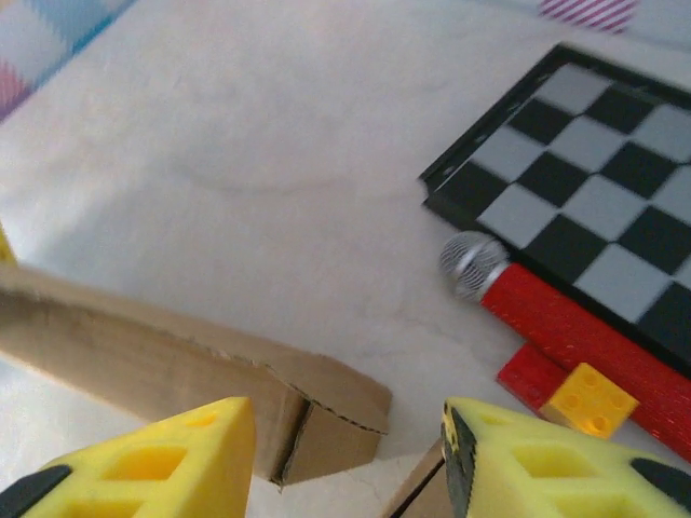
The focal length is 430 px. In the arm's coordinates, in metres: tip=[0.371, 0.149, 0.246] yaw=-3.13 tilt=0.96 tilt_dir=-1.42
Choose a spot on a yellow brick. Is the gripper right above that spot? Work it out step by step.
Yellow brick: pixel (588, 404)
Going straight down, the gripper lands at: (412, 462)
Error right in the picture ≈ 0.102 m
Error up in the picture ≈ 0.025 m
Picture right, in the arm's axes = (cos(yaw), sin(yaw)) = (cos(-3.13), sin(-3.13)) = (-1.000, -0.012)
Picture up, in the arm's axes = (-sin(yaw), cos(yaw)) = (0.012, -1.000)
Move = error right × picture right + error up × picture up = 0.102 × (-1.000, -0.012) + 0.025 × (0.012, -1.000) = (-0.102, -0.026) m
Goal = tip + move = (0.371, 0.149) + (-0.102, -0.026) = (0.269, 0.123) m
Distance to move = √((-0.102)² + (-0.026)²) = 0.105 m
Lined up (within 0.02 m)? 0.105 ≥ 0.02, so no
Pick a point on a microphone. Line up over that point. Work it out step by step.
Microphone: pixel (572, 337)
Going straight down, the gripper lands at: (412, 462)
Error right in the picture ≈ 0.109 m
Error up in the picture ≈ 0.068 m
Picture right, in the arm's axes = (cos(yaw), sin(yaw)) = (cos(-3.13), sin(-3.13)) = (-1.000, -0.012)
Picture up, in the arm's axes = (-sin(yaw), cos(yaw)) = (0.012, -1.000)
Move = error right × picture right + error up × picture up = 0.109 × (-1.000, -0.012) + 0.068 × (0.012, -1.000) = (-0.108, -0.069) m
Goal = tip + move = (0.371, 0.149) + (-0.108, -0.069) = (0.263, 0.080) m
Distance to move = √((-0.108)² + (-0.069)²) = 0.128 m
Lined up before moving (within 0.02 m)? 0.128 ≥ 0.02, so no
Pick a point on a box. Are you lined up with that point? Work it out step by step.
Box: pixel (159, 364)
Going straight down, the gripper lands at: (412, 462)
Error right in the picture ≈ -0.093 m
Error up in the picture ≈ 0.033 m
Picture right, in the arm's axes = (cos(yaw), sin(yaw)) = (cos(-3.13), sin(-3.13)) = (-1.000, -0.012)
Picture up, in the arm's axes = (-sin(yaw), cos(yaw)) = (0.012, -1.000)
Move = error right × picture right + error up × picture up = -0.093 × (-1.000, -0.012) + 0.033 × (0.012, -1.000) = (0.093, -0.032) m
Goal = tip + move = (0.371, 0.149) + (0.093, -0.032) = (0.464, 0.117) m
Distance to move = √(0.093² + (-0.032)²) = 0.098 m
Lined up (within 0.02 m)? 0.098 ≥ 0.02, so no
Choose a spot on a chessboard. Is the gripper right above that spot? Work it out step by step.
Chessboard: pixel (572, 172)
Going straight down, the gripper lands at: (412, 462)
Error right in the picture ≈ 0.136 m
Error up in the picture ≈ 0.189 m
Picture right, in the arm's axes = (cos(yaw), sin(yaw)) = (cos(-3.13), sin(-3.13)) = (-1.000, -0.012)
Picture up, in the arm's axes = (-sin(yaw), cos(yaw)) = (0.012, -1.000)
Move = error right × picture right + error up × picture up = 0.136 × (-1.000, -0.012) + 0.189 × (0.012, -1.000) = (-0.134, -0.191) m
Goal = tip + move = (0.371, 0.149) + (-0.134, -0.191) = (0.237, -0.042) m
Distance to move = √((-0.134)² + (-0.191)²) = 0.233 m
Lined up (within 0.02 m)? 0.233 ≥ 0.02, so no
